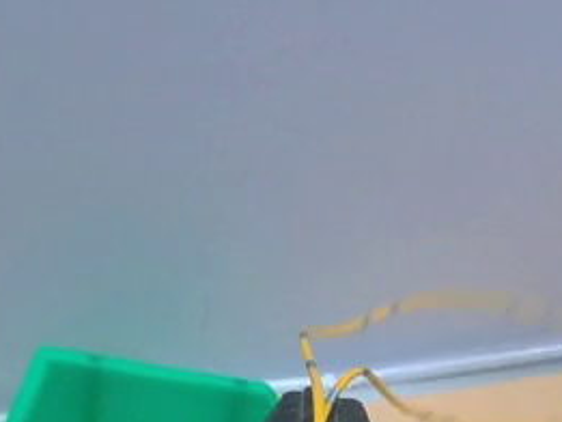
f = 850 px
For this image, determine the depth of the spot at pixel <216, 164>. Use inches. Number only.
20.4
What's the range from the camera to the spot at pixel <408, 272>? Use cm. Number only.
62.5
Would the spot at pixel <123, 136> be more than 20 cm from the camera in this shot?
Yes.
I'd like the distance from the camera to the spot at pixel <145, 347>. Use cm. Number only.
58.1
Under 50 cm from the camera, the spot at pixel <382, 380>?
No.
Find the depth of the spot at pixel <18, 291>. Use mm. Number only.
521
